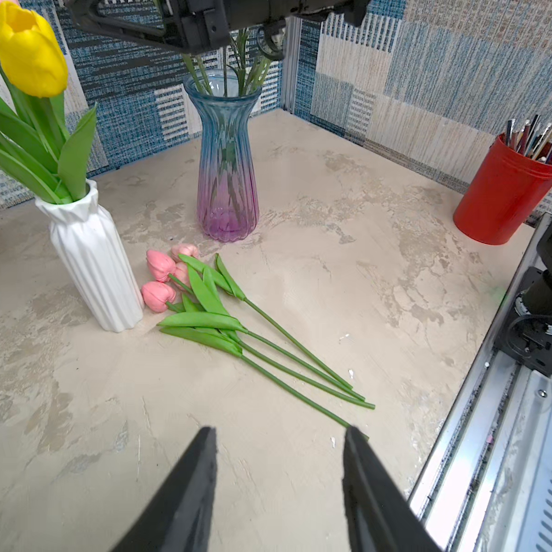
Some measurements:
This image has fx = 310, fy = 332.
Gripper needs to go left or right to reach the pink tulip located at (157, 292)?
Hmm, left.
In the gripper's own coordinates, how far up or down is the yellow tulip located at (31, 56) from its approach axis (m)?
0.109 meters up.
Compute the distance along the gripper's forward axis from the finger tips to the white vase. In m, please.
I'd say 0.214 meters.
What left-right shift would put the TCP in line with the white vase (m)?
Looks like 0.187 meters left.
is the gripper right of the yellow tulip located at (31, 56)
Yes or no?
Yes
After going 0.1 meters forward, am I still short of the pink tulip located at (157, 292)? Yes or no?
Yes
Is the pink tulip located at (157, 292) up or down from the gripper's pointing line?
You'd move down.
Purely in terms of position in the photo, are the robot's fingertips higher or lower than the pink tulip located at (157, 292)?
In the photo, the robot's fingertips appear lower than the pink tulip located at (157, 292).
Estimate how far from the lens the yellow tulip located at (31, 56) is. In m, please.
I'd estimate 0.169 meters.
